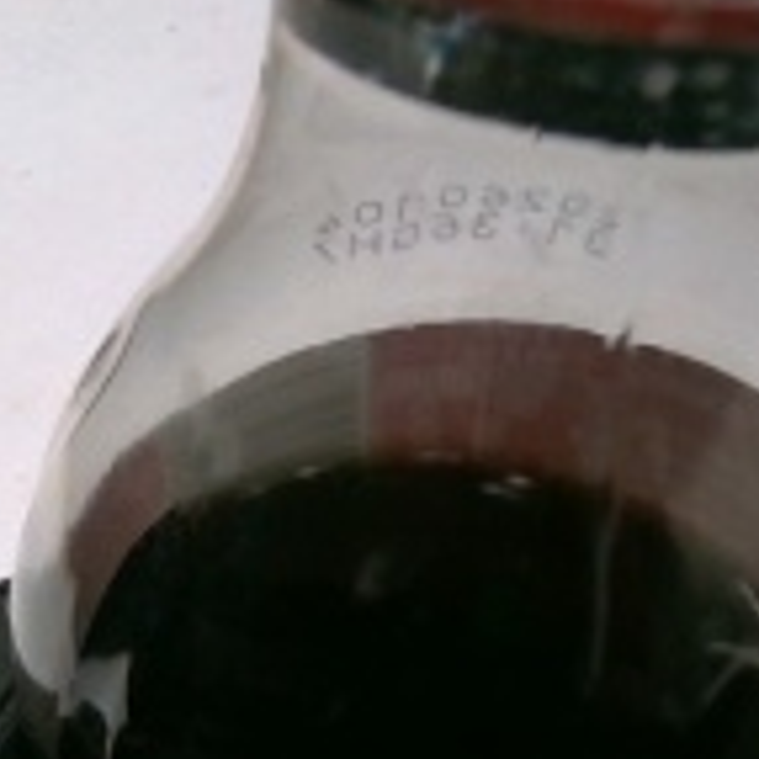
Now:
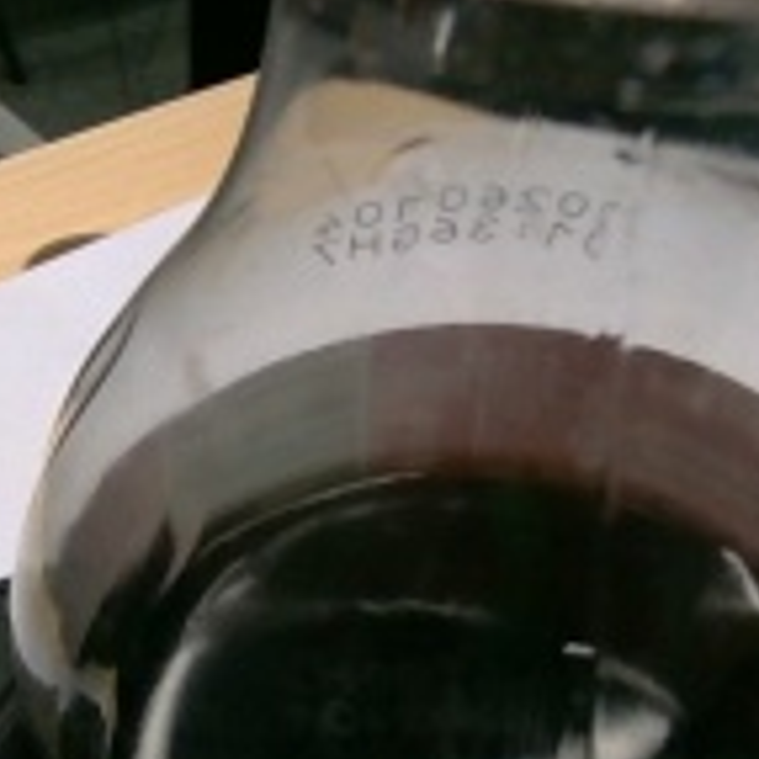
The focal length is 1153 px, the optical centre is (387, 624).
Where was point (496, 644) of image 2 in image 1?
moved
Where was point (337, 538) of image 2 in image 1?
moved
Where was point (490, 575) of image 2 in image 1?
moved
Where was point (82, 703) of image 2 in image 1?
on the gripper
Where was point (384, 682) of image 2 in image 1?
moved
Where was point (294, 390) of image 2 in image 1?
moved
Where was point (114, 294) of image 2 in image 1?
out of view
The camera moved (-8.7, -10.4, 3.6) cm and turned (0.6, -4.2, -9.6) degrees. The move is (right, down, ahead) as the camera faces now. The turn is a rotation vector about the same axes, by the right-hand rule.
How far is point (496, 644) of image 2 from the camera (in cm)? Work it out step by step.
Match in image 1: it moved, so can't triangulate
Estimated depth ≈ 6.6 cm
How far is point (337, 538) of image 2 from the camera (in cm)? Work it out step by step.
Match in image 1: it moved, so can't triangulate
Estimated depth ≈ 6.8 cm
